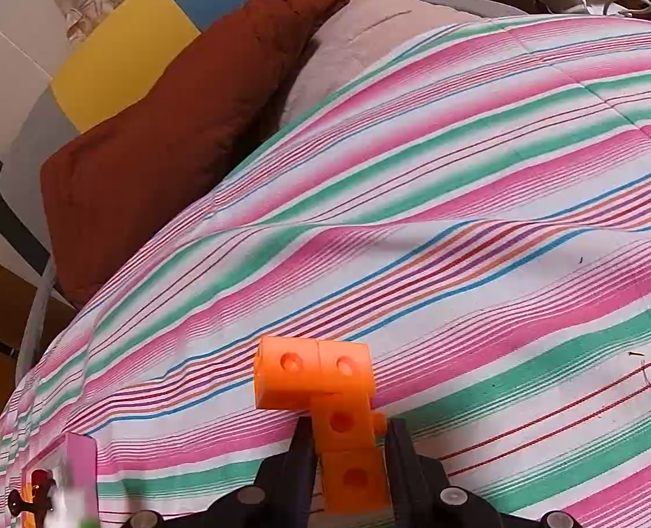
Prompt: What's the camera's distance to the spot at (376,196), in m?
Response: I'd estimate 0.227 m.

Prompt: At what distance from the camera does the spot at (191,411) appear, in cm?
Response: Roughly 19.6 cm from the viewpoint.

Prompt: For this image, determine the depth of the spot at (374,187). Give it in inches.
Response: Estimated at 9.1 in.

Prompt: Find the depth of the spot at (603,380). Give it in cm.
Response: It's roughly 10.2 cm from the lens.

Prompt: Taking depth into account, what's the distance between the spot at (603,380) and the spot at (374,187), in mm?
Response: Estimated: 177 mm.

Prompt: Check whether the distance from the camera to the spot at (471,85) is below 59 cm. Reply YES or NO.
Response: YES

